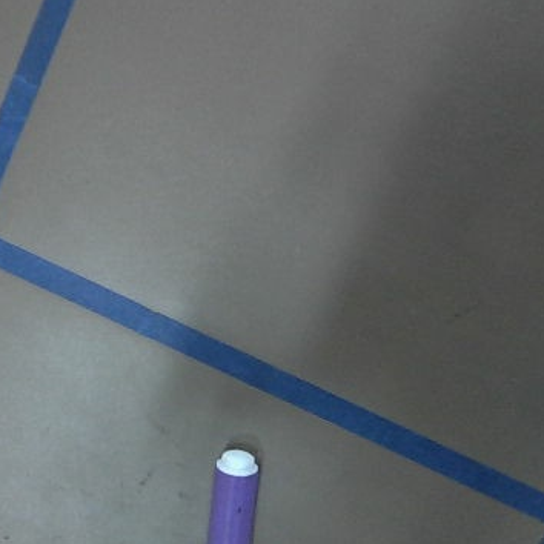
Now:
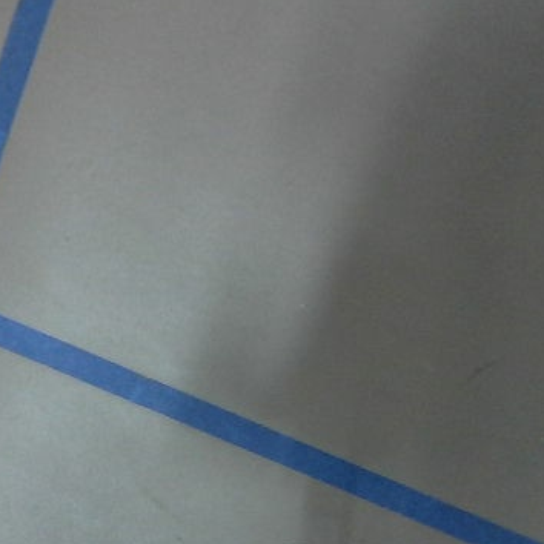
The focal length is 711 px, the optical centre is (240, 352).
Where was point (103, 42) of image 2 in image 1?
out of view
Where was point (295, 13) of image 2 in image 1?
out of view
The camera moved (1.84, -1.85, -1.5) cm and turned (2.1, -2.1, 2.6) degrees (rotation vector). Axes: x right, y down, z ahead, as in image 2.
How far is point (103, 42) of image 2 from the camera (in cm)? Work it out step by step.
Same point in image 1: out of view, so can't triangulate
Estimated depth ≈ 23.2 cm
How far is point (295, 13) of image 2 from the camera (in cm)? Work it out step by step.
Same point in image 1: out of view, so can't triangulate
Estimated depth ≈ 22.7 cm
